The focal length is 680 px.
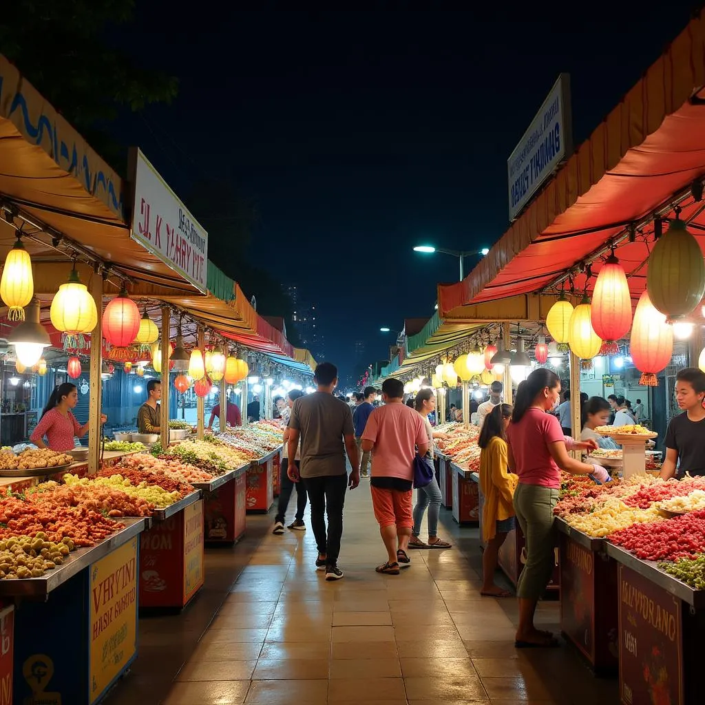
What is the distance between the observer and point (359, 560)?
8.61 metres

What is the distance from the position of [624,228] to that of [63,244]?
444cm

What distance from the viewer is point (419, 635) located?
5672 mm

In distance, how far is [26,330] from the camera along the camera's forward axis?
5.95 meters

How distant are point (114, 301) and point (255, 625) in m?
3.36

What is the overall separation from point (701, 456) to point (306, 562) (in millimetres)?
4610

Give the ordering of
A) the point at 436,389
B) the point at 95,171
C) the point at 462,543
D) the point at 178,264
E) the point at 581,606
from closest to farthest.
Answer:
the point at 95,171
the point at 581,606
the point at 178,264
the point at 462,543
the point at 436,389

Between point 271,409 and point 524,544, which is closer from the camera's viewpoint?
point 524,544

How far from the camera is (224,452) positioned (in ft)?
33.3

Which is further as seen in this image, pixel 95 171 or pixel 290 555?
pixel 290 555

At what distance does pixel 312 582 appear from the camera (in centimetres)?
742

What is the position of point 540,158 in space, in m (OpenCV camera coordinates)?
(1.79, -1.84, 6.50)

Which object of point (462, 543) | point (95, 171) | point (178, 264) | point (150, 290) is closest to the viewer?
point (95, 171)

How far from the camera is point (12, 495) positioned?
519 cm

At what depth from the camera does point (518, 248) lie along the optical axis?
5402 millimetres

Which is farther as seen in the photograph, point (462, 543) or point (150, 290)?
point (462, 543)

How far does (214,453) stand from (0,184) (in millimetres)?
6053

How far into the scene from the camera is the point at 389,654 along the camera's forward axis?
5219 millimetres

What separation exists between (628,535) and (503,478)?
2.35 meters

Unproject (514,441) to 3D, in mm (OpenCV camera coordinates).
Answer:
(1306, 718, 5504)

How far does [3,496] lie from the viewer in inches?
199

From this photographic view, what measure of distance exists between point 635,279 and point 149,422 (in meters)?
7.77

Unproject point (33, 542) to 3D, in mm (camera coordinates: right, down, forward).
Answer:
(-1803, 1072, 3861)
